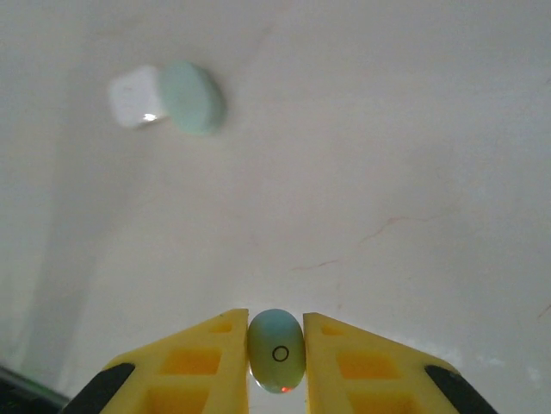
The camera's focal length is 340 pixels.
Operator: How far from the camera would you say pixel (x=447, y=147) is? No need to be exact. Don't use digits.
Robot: twenty-one centimetres
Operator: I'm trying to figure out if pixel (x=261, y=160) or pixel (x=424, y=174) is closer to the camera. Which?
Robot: pixel (x=424, y=174)
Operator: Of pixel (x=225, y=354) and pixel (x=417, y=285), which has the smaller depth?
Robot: pixel (x=225, y=354)
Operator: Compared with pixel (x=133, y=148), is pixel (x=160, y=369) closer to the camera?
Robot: yes
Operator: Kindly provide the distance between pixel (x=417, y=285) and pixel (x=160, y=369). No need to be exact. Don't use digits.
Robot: twenty-one centimetres
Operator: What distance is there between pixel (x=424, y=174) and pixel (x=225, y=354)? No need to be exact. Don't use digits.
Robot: nineteen centimetres
